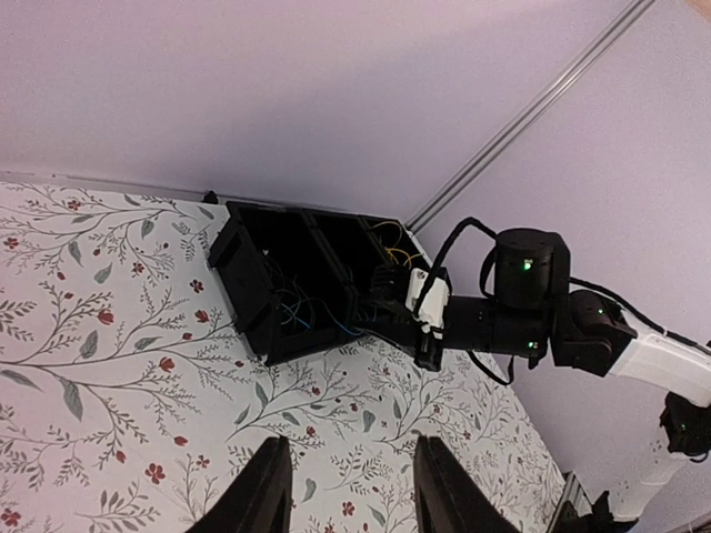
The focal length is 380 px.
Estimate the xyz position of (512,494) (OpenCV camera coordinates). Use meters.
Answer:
(0.268, 0.388, 0.511)

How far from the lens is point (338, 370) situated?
1.521 ft

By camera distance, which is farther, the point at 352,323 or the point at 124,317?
the point at 352,323

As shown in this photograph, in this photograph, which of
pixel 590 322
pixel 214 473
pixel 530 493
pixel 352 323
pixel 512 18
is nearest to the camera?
pixel 214 473

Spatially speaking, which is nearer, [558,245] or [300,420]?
[558,245]

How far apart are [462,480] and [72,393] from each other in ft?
1.016

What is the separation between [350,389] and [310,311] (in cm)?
11.1

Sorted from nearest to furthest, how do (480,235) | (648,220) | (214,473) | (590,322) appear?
1. (214,473)
2. (590,322)
3. (648,220)
4. (480,235)

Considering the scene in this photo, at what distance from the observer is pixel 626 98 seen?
2.067 ft

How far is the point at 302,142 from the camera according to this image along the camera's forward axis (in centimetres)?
55.3

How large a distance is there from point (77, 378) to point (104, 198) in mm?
226

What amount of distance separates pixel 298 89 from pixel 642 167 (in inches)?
27.51

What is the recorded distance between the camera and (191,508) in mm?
245

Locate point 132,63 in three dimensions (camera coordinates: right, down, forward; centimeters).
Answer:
(-23.1, -20.9, 31.7)

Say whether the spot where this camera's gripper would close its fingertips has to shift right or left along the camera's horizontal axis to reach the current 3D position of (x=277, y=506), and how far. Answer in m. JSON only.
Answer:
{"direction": "left", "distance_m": 0.019}

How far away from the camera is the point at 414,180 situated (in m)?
0.809

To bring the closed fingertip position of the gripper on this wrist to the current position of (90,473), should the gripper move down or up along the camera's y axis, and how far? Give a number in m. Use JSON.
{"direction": "down", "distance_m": 0.110}

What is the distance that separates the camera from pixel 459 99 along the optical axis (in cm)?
63.6

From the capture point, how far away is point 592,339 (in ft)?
0.993

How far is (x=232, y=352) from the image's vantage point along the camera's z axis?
0.380 m

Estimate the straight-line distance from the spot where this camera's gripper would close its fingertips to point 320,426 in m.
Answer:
0.325

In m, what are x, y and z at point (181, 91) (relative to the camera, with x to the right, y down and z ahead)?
(-0.197, -0.197, 0.378)

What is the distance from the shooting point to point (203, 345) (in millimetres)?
360

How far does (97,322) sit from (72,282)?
0.049m

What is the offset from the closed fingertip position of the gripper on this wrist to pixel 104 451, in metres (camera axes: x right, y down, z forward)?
(-0.195, 0.098, 0.136)

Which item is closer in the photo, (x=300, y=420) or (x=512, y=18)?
(x=300, y=420)

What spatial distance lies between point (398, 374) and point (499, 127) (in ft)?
1.961
